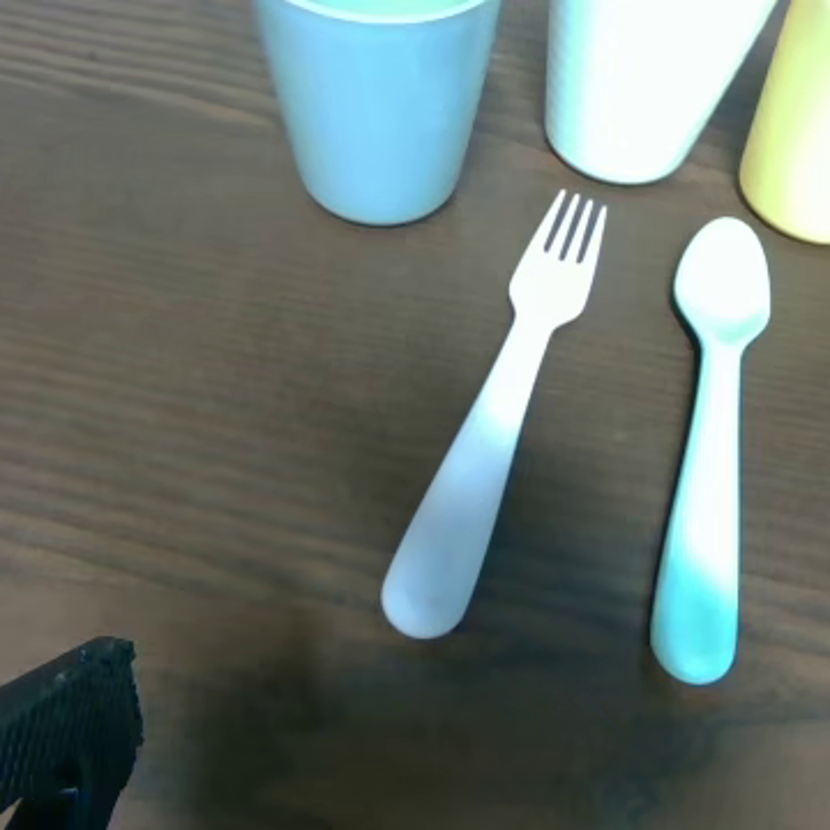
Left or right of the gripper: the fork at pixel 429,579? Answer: left
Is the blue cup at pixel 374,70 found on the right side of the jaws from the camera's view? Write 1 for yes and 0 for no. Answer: 0
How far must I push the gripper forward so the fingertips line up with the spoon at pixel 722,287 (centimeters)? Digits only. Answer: 17.6
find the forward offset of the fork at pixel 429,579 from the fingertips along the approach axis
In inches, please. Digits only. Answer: 3.3
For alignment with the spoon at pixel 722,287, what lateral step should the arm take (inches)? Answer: right 3.2
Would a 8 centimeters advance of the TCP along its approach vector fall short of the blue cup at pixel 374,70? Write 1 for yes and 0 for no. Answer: 1
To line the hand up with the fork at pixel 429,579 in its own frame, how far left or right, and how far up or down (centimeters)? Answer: left 1.3, then down 5.1
